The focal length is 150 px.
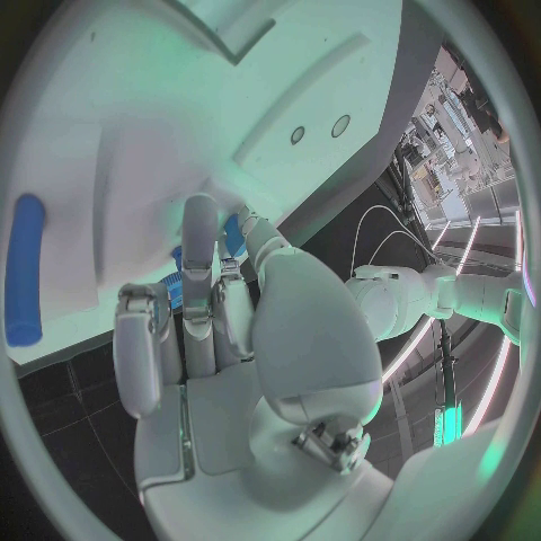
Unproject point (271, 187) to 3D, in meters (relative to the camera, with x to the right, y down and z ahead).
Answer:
(0.005, -0.062, 0.135)

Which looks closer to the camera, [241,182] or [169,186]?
[169,186]

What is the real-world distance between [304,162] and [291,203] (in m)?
0.07

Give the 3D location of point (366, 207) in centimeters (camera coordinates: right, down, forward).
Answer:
(43.5, -21.6, 55.1)

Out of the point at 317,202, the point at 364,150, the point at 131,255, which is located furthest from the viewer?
the point at 317,202

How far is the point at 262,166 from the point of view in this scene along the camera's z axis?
10.2 cm

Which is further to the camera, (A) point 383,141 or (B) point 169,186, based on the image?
(A) point 383,141

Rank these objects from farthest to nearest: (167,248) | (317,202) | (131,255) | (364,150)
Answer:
(317,202) → (364,150) → (167,248) → (131,255)

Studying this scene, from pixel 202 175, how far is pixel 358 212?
66.8 centimetres

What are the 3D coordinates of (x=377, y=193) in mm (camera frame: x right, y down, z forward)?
(483, -270, 527)

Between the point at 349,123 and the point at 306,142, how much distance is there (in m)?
0.06

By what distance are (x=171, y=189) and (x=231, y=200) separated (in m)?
0.05

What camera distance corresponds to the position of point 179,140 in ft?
0.18

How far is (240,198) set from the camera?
0.12 m

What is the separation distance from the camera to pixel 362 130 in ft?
0.41

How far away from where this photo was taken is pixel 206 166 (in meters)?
0.08

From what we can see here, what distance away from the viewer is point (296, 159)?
118 millimetres

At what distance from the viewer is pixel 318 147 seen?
0.12m

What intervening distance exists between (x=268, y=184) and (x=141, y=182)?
0.328ft

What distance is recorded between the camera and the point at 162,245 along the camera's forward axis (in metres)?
0.11

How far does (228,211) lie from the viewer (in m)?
0.13

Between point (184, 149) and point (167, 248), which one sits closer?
point (184, 149)

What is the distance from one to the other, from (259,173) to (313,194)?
148 mm
